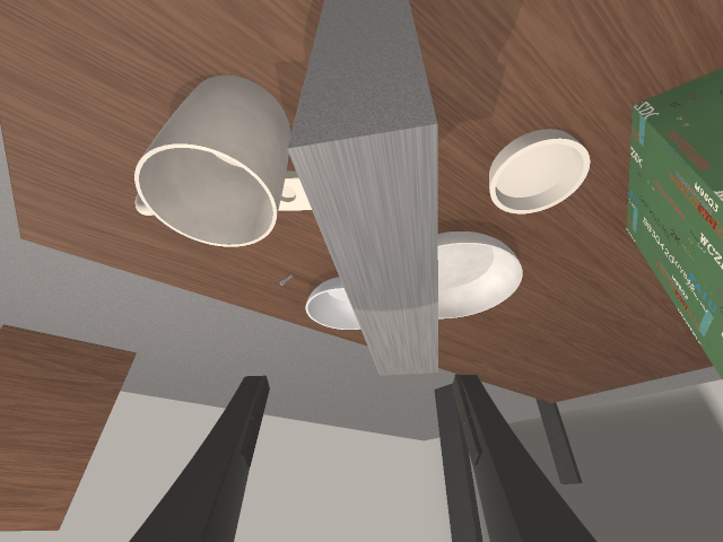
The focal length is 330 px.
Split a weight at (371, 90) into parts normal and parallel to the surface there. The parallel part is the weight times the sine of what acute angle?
90°
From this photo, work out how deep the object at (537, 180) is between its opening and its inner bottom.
1.6 cm
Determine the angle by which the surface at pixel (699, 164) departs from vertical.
0°
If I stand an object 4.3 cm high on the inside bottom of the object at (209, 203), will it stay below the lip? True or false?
True
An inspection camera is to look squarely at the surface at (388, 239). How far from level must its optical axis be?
90°
